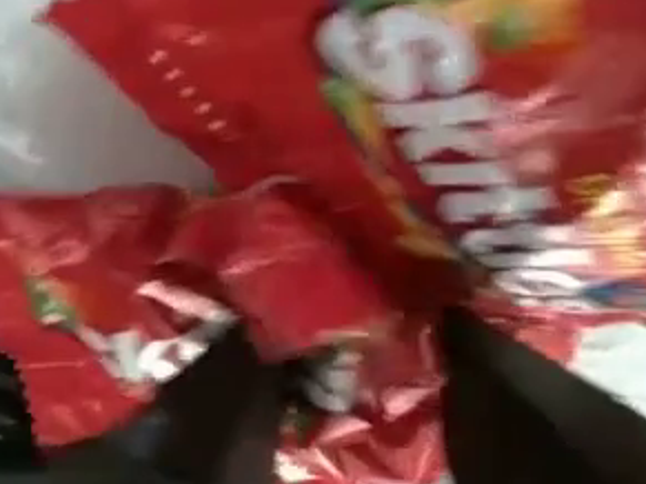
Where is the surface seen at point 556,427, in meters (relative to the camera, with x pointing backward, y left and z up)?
(-0.069, -0.022, -0.017)

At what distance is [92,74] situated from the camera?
0.298 ft

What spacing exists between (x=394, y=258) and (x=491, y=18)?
0.122 feet

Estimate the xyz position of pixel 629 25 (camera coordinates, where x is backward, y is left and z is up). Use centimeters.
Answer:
(-6.7, -2.8, 2.0)

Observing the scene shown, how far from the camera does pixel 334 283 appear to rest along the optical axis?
0.089 m

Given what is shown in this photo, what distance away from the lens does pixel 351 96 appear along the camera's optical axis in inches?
3.06

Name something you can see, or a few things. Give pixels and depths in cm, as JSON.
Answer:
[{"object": "white name", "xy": [489, 212], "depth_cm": 8.5}, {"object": "crumpled red packet", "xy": [245, 263], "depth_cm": 8.7}]

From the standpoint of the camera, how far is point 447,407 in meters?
0.096

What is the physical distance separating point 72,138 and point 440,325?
59 millimetres

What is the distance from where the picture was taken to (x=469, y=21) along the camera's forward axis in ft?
0.224

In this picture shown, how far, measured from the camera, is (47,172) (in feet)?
0.353

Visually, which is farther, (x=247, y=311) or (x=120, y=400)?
(x=120, y=400)

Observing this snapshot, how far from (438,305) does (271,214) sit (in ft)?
0.092

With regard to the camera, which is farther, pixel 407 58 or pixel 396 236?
pixel 396 236

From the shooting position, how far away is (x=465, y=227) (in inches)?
3.46

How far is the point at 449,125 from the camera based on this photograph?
77 millimetres

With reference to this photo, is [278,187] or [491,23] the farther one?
[278,187]

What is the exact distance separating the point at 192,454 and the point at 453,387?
0.133 feet
